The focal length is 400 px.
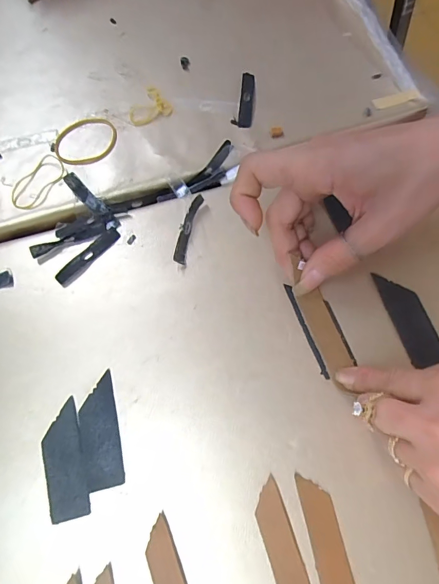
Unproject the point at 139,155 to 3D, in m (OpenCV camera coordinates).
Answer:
(-0.061, -0.104, 0.307)

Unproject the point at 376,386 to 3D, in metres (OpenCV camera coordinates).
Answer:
(0.085, 0.051, 0.219)

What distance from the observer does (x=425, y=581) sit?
212 millimetres

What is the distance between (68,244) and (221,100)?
6.52 inches

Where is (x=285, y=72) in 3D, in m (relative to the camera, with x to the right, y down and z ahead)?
(0.055, -0.183, 0.335)

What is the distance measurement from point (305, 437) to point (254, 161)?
0.529 feet

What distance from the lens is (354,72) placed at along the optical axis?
12.81 inches

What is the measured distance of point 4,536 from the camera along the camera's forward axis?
0.750ft

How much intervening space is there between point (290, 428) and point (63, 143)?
262 millimetres

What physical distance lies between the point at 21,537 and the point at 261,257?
221 mm

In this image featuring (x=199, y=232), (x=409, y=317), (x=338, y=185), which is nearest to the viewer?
(x=338, y=185)

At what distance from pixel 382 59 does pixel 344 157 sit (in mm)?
177

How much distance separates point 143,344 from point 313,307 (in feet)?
0.367

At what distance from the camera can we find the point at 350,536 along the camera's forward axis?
0.219m

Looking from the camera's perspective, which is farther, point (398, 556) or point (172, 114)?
point (172, 114)

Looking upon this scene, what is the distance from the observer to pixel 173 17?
35.0 cm

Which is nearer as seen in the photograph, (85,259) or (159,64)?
(85,259)

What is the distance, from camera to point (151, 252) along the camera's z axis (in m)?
0.282

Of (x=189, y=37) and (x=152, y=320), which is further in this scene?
(x=189, y=37)

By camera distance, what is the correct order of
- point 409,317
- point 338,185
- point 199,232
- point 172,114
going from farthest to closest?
point 172,114, point 199,232, point 409,317, point 338,185

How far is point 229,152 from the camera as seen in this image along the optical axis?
11.74 inches

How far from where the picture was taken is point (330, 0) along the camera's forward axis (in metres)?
0.353

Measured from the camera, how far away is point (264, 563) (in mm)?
216
